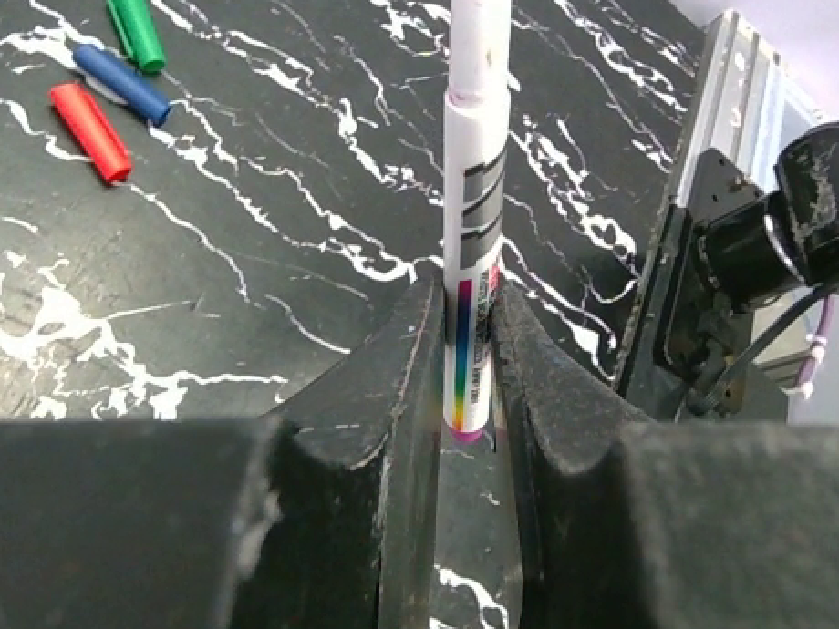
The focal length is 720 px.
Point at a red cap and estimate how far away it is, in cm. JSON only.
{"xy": [73, 99], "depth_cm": 28.2}
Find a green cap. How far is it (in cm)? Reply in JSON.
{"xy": [126, 2], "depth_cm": 31.3}
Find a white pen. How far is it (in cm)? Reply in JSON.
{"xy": [478, 11], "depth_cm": 9.4}
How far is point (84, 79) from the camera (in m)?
0.298
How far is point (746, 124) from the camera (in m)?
0.599
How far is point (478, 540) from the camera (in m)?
0.312
